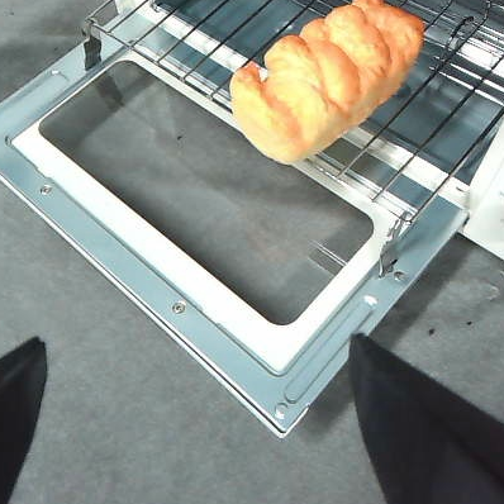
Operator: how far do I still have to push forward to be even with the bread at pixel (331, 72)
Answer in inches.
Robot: Estimated 7.5 inches.
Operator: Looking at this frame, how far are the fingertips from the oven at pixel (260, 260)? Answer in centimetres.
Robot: That's about 25.2 centimetres.
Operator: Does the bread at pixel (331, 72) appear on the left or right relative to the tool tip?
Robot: right
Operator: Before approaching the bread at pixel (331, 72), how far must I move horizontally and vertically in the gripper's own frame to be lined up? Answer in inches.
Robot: It's 2.6 inches right and 1.4 inches up.
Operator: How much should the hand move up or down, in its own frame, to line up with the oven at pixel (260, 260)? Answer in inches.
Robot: Shift 3.5 inches down.
